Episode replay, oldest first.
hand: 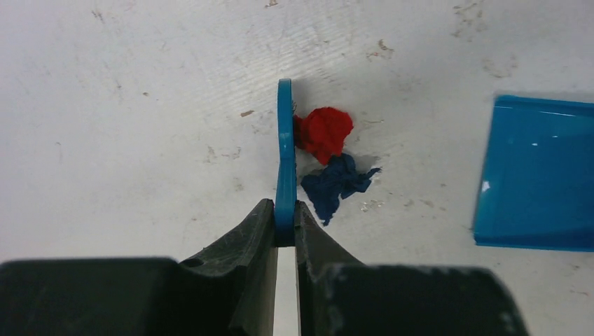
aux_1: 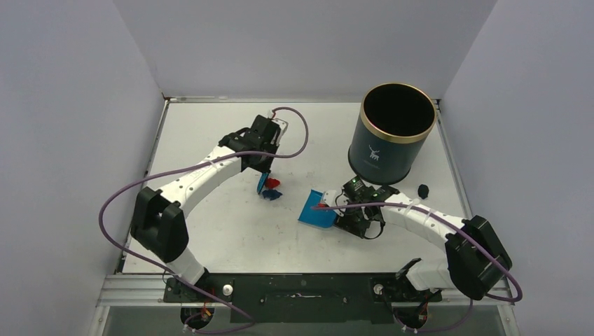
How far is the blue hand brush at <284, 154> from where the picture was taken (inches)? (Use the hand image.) 6.8
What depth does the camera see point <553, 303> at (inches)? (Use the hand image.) 11.2
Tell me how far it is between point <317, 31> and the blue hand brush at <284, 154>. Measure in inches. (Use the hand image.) 5.1
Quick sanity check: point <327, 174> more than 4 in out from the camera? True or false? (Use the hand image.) true
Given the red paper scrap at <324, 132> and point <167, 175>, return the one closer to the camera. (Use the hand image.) red paper scrap at <324, 132>
